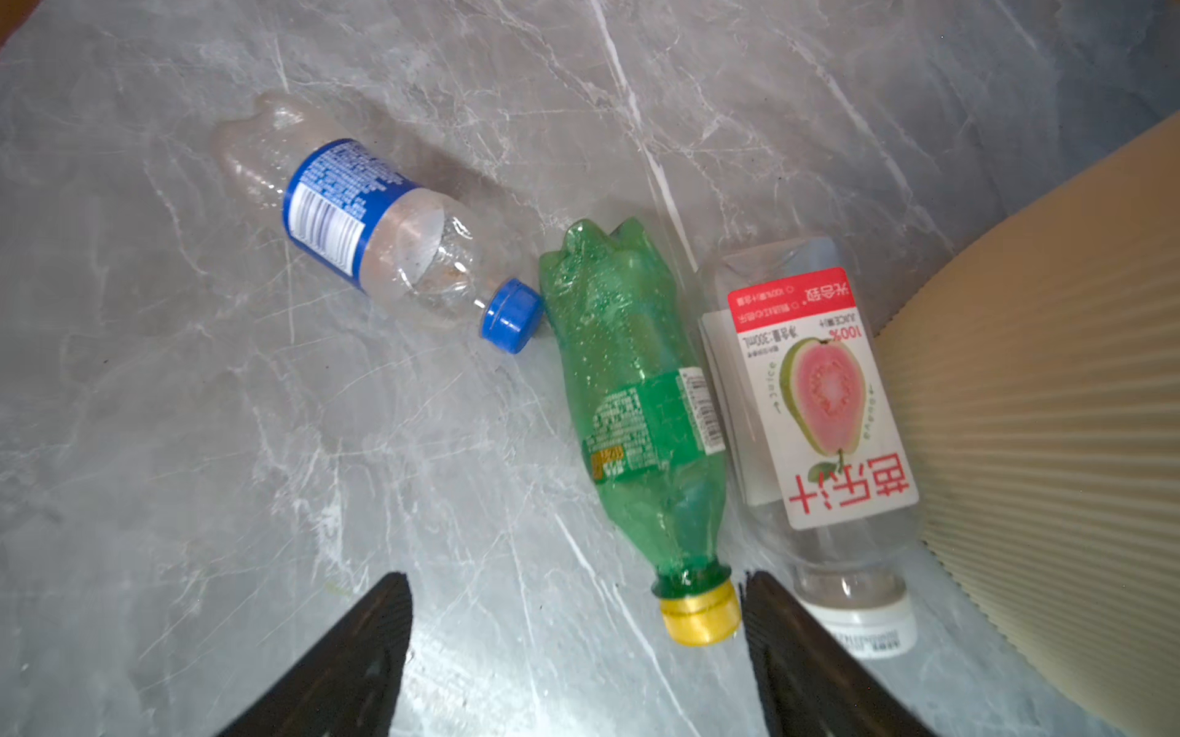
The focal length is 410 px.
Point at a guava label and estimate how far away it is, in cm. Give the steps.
Position in the image: (824, 409)
Opposite edges: (759, 416), (880, 381)
Size in the image = √((880 − 759)² + (416 − 381)²) = 126 px
Physical size ≈ 5.0 cm
Distance from the camera = focal length × physical size ÷ size in the image = 410 × 5.0 ÷ 126 = 16.3 cm
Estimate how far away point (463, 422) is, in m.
0.213
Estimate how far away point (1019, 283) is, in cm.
14.7
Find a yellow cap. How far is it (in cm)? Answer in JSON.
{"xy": [701, 615], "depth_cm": 15.3}
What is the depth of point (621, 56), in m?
0.253
